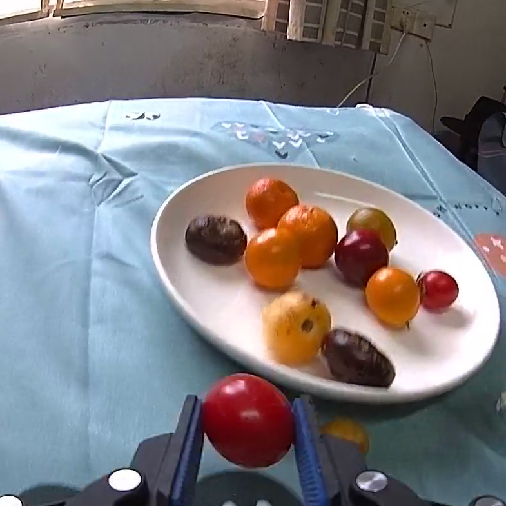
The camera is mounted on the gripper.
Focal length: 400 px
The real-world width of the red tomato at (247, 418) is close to 30mm.
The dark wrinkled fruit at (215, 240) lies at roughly 266mm from the camera.
